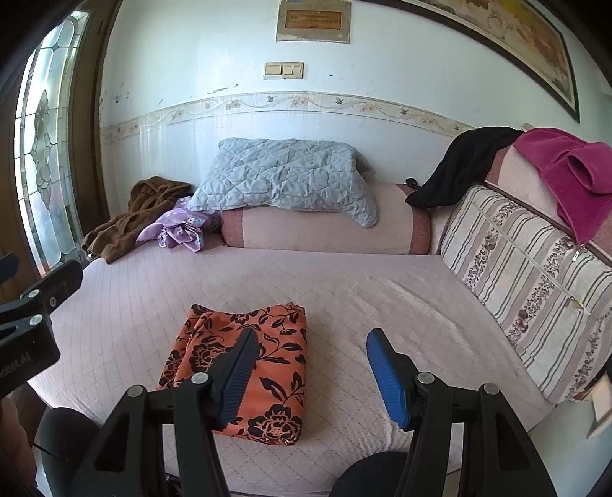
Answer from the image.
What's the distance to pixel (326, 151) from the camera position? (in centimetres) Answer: around 80.9 centimetres
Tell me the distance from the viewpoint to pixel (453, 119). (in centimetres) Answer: around 83.3 centimetres
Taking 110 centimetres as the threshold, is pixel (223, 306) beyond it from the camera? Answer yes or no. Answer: no
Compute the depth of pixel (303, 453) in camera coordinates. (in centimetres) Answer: around 27.1 centimetres
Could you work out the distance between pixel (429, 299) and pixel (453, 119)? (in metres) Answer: around 0.937 metres
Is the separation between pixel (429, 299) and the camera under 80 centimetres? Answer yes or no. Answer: yes
